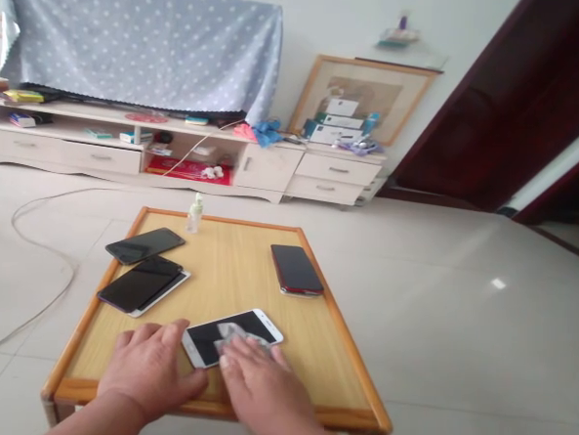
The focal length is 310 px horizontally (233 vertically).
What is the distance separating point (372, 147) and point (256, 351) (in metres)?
1.724

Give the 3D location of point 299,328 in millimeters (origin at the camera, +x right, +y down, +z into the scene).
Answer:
(10, 245, 564)

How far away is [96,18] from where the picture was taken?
1240mm

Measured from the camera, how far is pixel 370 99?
2053 millimetres

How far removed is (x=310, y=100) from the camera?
1963 mm

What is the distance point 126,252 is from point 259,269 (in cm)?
27.8

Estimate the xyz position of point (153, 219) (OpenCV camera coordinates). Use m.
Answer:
(-0.335, 0.011, 0.719)

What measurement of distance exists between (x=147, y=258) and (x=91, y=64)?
159.9cm

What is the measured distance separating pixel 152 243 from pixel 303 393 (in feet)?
1.375

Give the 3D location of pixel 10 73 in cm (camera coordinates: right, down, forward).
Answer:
(-151.0, -106.0, 131.4)

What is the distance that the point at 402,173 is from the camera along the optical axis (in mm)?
2405

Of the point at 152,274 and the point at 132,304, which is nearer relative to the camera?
the point at 132,304

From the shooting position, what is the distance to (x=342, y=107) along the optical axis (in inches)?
74.59

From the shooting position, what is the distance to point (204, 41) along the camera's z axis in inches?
56.53

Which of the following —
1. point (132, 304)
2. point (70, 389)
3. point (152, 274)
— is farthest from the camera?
point (152, 274)

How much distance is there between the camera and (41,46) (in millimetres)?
1262

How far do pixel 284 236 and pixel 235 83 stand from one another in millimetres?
1302

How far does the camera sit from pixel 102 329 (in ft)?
1.374

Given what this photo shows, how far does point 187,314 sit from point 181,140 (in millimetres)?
1686

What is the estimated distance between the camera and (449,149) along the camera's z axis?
2.388 metres

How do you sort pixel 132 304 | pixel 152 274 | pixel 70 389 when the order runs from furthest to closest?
pixel 152 274 > pixel 132 304 > pixel 70 389
